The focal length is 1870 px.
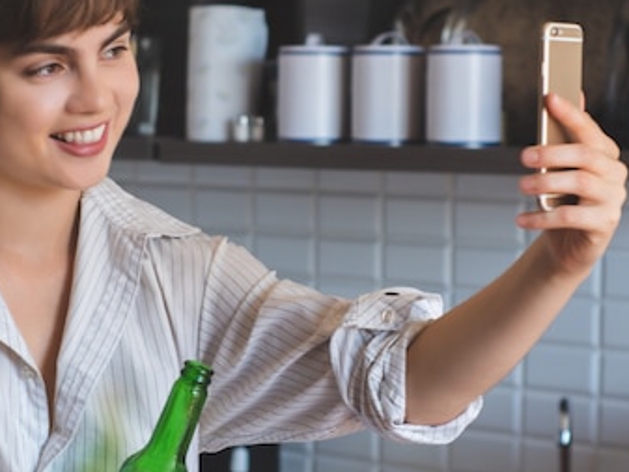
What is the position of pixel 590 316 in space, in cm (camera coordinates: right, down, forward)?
(44, 13, 301)

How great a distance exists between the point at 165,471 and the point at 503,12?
1581mm

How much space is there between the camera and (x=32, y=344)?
166 centimetres

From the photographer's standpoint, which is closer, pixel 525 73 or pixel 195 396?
pixel 195 396

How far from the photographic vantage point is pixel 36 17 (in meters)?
1.55

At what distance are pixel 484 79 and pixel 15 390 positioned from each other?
126 centimetres

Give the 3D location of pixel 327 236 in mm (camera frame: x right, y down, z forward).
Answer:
(23, 0, 3290)

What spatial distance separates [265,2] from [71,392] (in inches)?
68.5

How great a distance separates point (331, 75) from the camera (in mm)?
2876

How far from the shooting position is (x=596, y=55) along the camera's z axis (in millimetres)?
2892

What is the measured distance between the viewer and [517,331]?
1.48 meters

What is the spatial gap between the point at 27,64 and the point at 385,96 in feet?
4.24

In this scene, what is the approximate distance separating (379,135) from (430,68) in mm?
132

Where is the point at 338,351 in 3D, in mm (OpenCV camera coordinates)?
(21, 99, 1596)

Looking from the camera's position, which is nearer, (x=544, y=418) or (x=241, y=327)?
(x=241, y=327)

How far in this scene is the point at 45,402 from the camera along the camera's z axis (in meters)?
1.62

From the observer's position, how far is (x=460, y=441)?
315 centimetres

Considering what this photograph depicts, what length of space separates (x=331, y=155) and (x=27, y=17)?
1318mm

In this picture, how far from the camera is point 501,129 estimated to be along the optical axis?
111 inches

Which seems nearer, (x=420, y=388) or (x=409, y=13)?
(x=420, y=388)

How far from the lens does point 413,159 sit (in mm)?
2740
